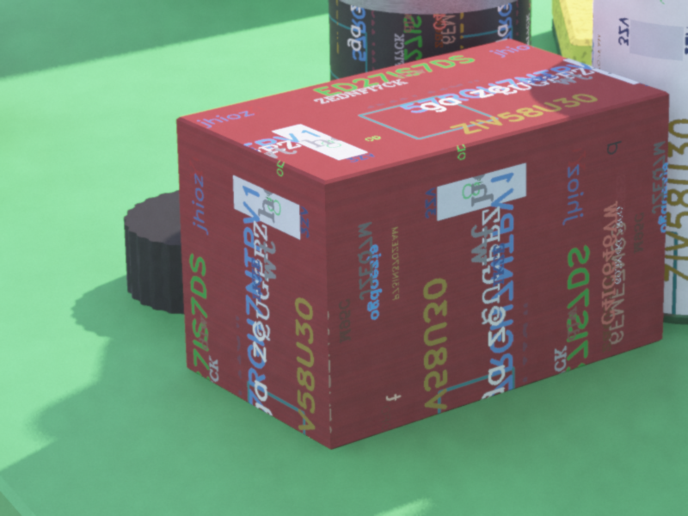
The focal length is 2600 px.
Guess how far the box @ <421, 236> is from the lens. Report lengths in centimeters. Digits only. 71.9
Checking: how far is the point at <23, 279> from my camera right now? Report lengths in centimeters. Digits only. 84.7
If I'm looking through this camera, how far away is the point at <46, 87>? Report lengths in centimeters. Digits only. 104.4
